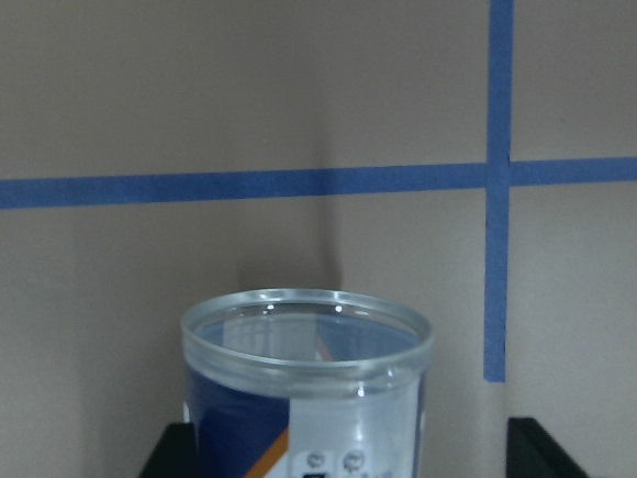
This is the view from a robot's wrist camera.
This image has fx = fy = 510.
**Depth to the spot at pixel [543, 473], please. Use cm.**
12.2 centimeters

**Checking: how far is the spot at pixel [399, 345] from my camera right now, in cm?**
19.3 centimeters

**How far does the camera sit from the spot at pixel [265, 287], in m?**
0.197 meters

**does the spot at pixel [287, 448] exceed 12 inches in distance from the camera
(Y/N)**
N

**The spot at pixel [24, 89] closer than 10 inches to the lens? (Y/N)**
Y

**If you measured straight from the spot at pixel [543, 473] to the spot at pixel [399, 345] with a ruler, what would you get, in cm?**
7.6 centimeters

